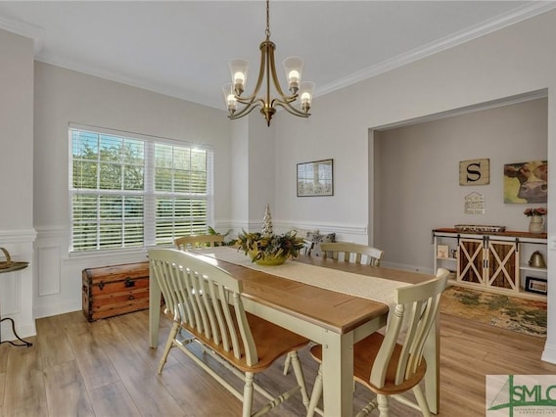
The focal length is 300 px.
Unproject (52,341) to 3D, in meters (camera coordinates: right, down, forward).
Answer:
(-2.00, 1.17, 2.59)

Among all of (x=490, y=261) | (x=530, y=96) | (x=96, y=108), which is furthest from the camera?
(x=490, y=261)

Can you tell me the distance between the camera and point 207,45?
9.64ft

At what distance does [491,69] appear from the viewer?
8.82ft

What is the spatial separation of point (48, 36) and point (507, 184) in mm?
5822

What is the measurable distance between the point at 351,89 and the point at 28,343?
426 centimetres

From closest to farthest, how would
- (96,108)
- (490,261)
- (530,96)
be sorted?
(530,96)
(96,108)
(490,261)

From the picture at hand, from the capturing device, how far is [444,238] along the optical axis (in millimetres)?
4785

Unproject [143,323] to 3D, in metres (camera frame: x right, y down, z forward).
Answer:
(-1.38, 1.18, 3.01)

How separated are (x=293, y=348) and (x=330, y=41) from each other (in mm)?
2754

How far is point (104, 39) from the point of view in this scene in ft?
9.26

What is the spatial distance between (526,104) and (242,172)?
4141mm

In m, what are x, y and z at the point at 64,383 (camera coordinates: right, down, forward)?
(-1.46, 1.19, 2.00)

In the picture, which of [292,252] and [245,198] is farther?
[245,198]

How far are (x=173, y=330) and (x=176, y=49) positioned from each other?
2665mm

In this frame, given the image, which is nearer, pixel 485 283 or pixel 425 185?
pixel 485 283

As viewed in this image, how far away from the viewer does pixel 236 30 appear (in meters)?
2.70

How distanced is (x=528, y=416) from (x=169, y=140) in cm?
432

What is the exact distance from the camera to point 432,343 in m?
1.68

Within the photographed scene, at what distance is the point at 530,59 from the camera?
2479 mm

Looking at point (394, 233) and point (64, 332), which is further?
point (394, 233)

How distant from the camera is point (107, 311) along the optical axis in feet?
10.2

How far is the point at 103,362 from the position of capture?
2258mm
